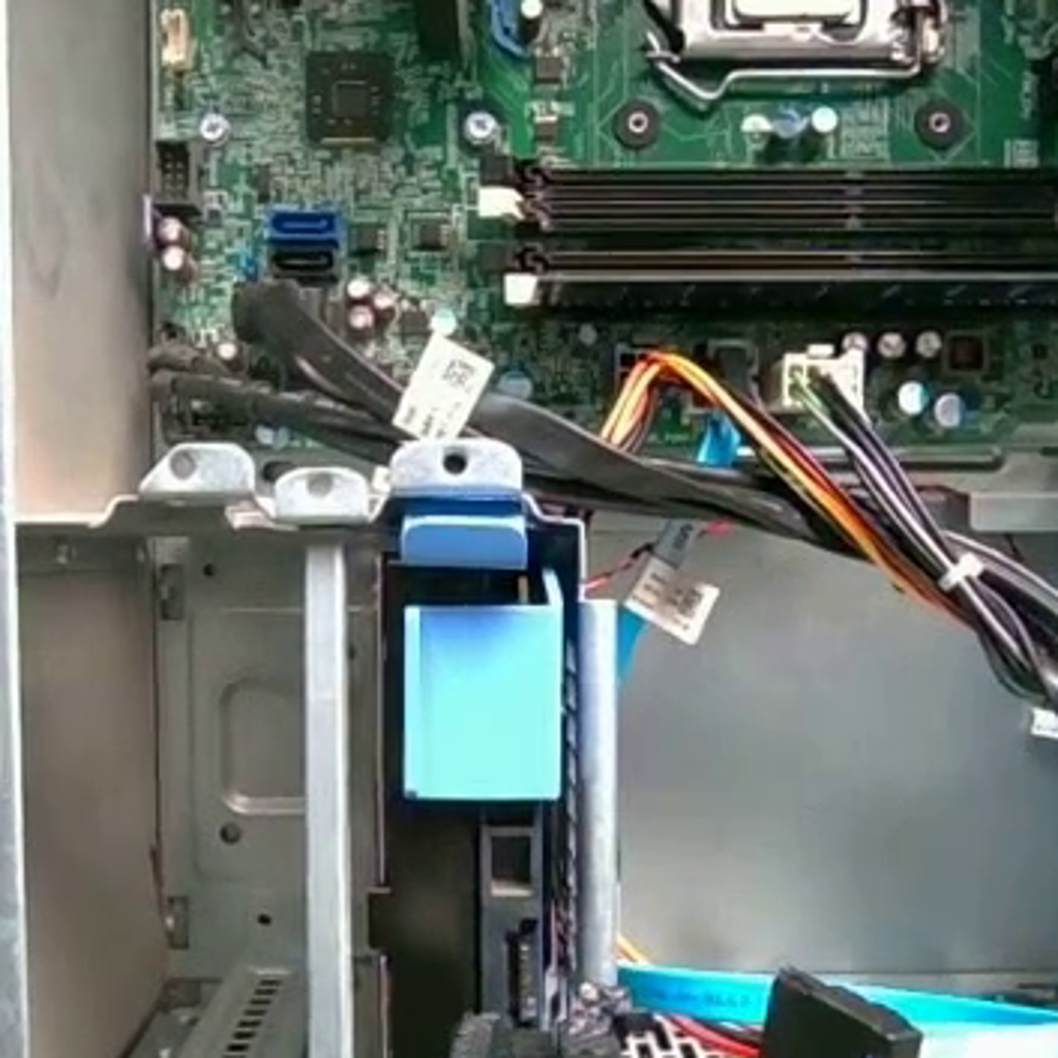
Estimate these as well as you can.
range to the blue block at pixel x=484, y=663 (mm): 158
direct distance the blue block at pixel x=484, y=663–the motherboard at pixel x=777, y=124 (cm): 19.2
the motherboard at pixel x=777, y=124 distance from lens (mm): 286
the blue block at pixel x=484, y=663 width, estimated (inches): 0.8
